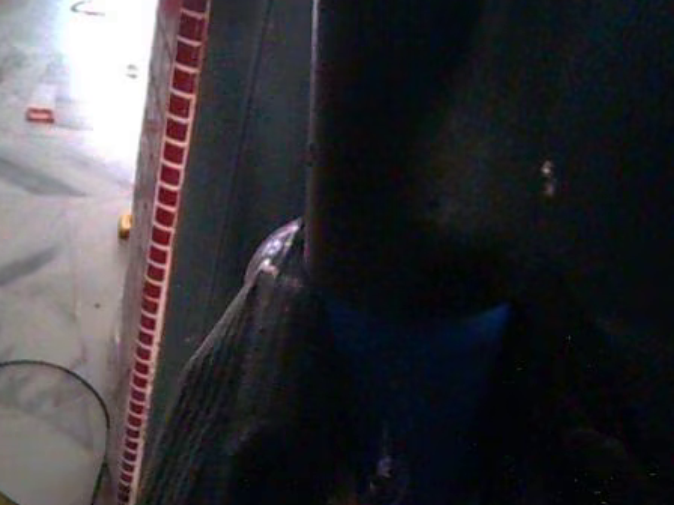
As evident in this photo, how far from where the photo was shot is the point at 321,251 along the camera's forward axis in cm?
6.7

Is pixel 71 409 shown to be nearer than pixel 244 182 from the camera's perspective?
No

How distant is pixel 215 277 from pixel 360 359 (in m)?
0.45

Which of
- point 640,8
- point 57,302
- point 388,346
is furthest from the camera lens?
point 57,302

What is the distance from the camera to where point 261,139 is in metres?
0.44

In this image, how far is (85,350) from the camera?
1.11 meters

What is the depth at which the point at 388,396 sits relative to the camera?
70mm

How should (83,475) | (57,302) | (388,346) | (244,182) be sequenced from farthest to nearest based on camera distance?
(57,302), (83,475), (244,182), (388,346)

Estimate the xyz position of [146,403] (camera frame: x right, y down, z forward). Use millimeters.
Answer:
(-182, 143, 597)

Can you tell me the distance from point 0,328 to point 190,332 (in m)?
0.73

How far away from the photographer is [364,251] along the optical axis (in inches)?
2.48

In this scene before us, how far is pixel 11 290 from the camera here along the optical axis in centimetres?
118.1

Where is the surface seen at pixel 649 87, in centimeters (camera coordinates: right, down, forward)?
(19.9, -10.5, 38.6)

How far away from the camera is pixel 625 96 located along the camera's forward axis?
39.2 centimetres

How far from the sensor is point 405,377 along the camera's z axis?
68mm

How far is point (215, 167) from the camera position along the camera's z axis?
447 millimetres

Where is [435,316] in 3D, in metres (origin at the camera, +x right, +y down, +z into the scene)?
(0.010, 0.007, 0.064)

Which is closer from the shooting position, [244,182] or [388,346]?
[388,346]

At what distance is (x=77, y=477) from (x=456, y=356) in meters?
0.99

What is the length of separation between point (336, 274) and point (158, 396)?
562 millimetres

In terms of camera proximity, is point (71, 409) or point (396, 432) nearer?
point (396, 432)

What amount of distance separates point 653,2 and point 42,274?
46.73 inches
